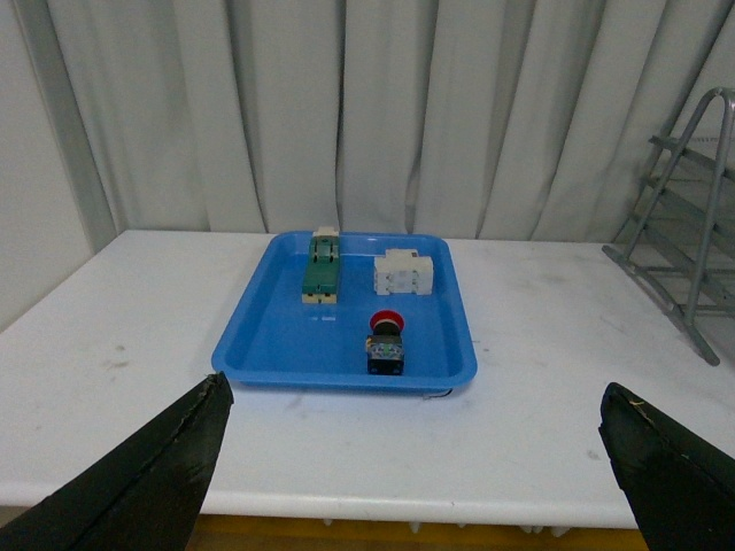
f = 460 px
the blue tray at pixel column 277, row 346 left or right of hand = Left.
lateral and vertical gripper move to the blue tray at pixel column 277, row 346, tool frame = Left: 11.0 centimeters; down: 25.2 centimeters.
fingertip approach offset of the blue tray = 33.5 centimeters.
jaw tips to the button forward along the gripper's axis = 30.5 centimeters.
